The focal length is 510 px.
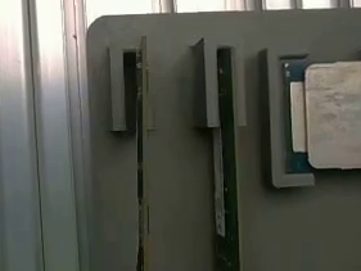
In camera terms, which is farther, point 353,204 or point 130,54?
point 353,204

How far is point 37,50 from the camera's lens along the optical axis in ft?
0.709

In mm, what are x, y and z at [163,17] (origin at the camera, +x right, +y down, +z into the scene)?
(-7, -51, 217)

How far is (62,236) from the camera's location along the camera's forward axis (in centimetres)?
21.7

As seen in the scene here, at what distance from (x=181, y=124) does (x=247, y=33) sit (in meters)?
0.048

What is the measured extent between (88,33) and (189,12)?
4.5 cm

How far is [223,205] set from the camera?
20.5 centimetres

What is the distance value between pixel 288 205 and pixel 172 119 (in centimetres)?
6.2

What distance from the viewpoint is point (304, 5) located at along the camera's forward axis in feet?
0.764

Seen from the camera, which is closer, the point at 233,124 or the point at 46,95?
the point at 233,124

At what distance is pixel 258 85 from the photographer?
21.9 cm

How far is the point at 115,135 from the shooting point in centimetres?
21.5

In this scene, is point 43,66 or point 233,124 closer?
point 233,124

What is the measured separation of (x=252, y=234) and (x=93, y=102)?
0.088m

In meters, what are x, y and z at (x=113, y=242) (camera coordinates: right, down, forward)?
(-0.029, 0.045, 0.215)

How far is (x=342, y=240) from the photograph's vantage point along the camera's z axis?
0.228 m

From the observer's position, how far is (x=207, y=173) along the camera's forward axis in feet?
0.716
